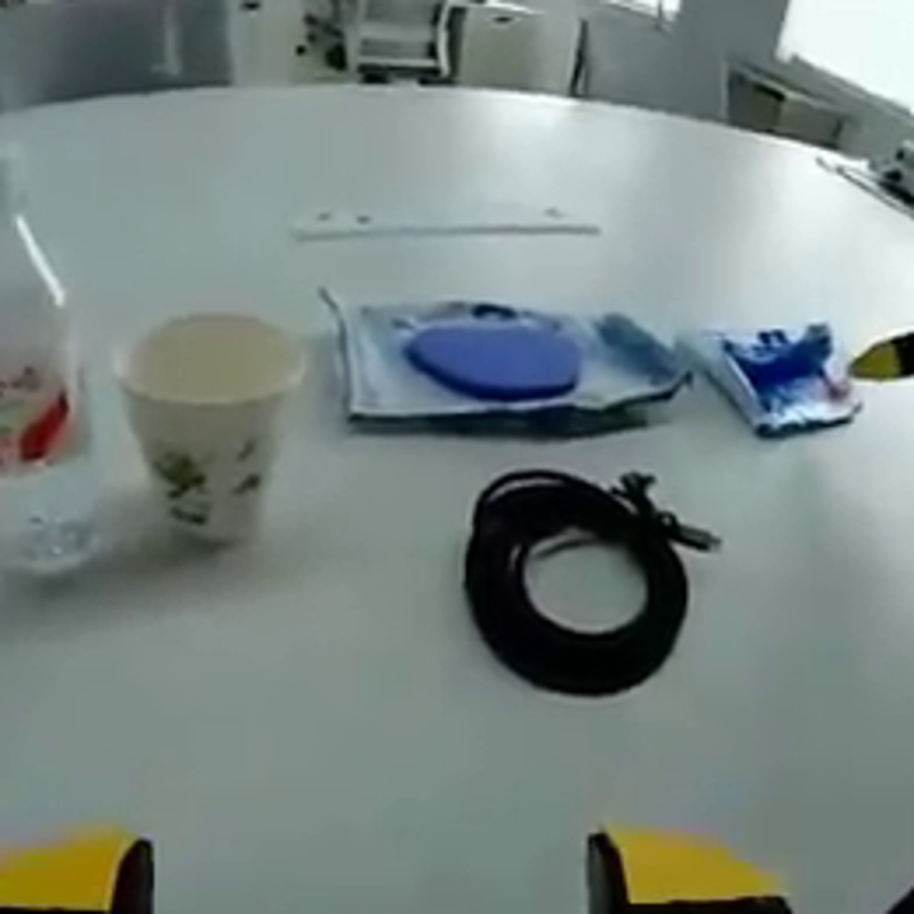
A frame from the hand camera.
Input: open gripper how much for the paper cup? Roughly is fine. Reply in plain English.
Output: Looks like 6 centimeters.
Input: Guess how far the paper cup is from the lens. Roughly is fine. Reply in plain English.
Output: Somewhere near 30 centimeters.
